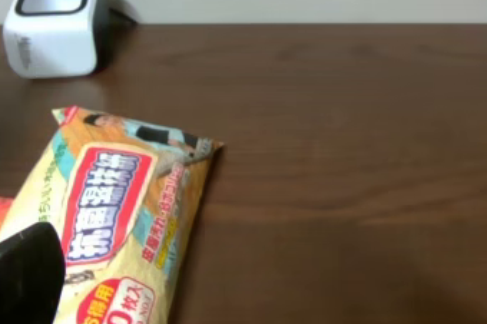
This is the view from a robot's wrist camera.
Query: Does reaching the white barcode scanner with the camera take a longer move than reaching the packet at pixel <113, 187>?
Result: yes
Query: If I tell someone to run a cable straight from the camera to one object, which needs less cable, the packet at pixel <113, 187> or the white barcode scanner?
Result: the packet
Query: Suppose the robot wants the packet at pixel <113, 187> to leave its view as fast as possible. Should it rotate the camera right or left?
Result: right
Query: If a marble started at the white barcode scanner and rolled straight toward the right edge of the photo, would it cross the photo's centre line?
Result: yes
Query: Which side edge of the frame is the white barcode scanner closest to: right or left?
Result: left
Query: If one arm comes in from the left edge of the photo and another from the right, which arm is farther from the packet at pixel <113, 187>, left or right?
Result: right
